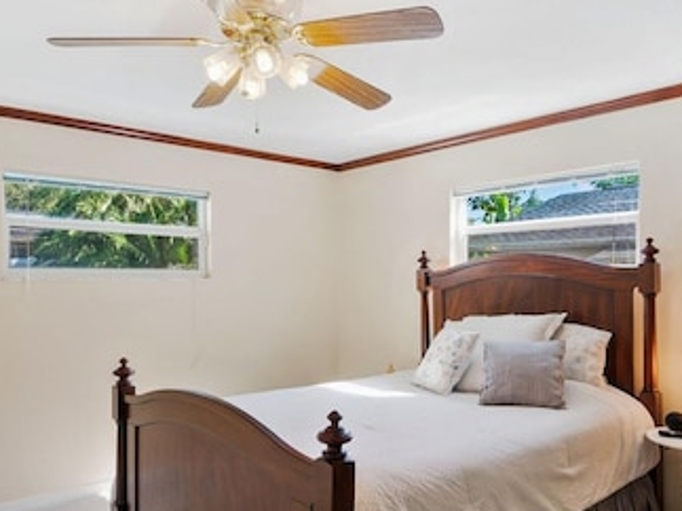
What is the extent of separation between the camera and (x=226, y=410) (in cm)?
216

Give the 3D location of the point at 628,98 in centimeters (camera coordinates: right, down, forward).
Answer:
(162, -88, 336)

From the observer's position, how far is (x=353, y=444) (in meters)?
2.21

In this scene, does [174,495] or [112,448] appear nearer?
[174,495]

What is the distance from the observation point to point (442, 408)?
111 inches

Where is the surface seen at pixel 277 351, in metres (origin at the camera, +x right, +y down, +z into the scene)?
(-0.50, 0.78, 4.80)

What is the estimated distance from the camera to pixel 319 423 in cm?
255

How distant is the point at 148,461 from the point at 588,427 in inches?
77.8

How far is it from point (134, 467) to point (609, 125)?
3156 millimetres

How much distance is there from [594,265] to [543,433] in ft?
4.29

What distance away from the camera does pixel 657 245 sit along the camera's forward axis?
3.26 m

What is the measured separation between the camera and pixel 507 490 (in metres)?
2.17

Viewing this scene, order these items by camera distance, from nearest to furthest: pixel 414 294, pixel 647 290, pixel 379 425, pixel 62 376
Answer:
pixel 379 425 < pixel 647 290 < pixel 62 376 < pixel 414 294

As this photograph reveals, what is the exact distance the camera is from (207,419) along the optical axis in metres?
2.26

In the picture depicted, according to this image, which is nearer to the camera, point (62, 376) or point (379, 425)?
point (379, 425)

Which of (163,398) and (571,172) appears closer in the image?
(163,398)

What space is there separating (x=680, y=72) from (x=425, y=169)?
1905 millimetres

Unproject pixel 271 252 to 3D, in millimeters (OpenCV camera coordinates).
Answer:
(-547, -17, 4804)

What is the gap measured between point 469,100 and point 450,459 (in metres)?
2.12

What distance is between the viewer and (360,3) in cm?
224

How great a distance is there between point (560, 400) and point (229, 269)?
262 centimetres

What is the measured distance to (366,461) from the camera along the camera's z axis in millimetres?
1992

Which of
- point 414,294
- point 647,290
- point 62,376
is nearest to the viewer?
point 647,290
